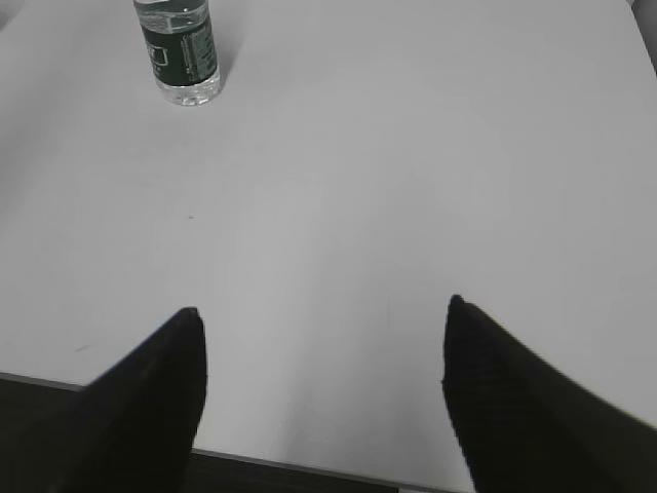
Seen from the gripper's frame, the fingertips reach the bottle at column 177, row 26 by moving eleven centimetres left, five centimetres up and thirty-three centimetres forward.
